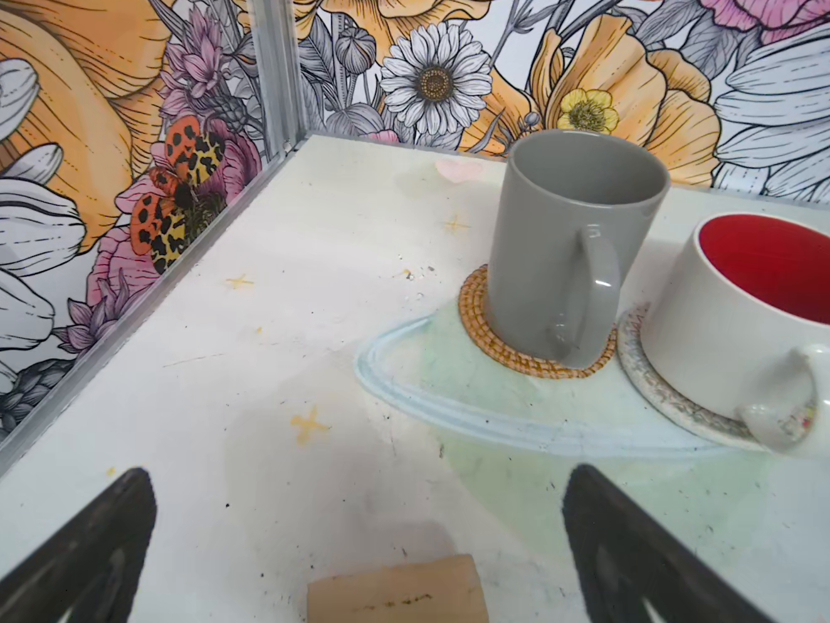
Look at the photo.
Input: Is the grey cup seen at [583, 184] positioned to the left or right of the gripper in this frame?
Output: Right
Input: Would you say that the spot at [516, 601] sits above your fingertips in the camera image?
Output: Nope
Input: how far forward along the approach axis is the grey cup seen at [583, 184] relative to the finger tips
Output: Around 19 cm
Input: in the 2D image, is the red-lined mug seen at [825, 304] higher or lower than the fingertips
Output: Higher
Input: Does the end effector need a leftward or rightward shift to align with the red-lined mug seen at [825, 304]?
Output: Right
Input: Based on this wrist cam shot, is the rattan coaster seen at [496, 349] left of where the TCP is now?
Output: Nope
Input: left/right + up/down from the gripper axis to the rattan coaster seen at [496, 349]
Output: Right: 9 cm and down: 9 cm
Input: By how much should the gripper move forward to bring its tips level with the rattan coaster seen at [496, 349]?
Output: Around 16 cm
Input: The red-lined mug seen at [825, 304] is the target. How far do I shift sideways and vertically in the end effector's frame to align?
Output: Right: 25 cm and down: 4 cm
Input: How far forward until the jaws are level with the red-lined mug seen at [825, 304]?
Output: Around 13 cm
